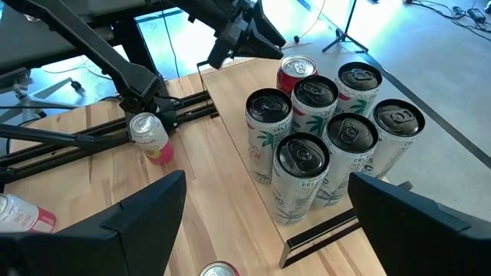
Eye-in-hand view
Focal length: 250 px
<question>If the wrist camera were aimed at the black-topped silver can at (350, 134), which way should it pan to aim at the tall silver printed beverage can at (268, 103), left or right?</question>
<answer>left</answer>
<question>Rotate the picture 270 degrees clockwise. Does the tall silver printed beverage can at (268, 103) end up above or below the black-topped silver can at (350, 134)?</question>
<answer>below</answer>
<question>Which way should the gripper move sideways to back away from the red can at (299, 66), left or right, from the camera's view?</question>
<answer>left</answer>
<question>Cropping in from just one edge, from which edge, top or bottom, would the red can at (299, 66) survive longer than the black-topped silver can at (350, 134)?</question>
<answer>bottom</answer>
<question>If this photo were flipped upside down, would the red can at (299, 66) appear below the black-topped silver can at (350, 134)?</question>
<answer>yes</answer>
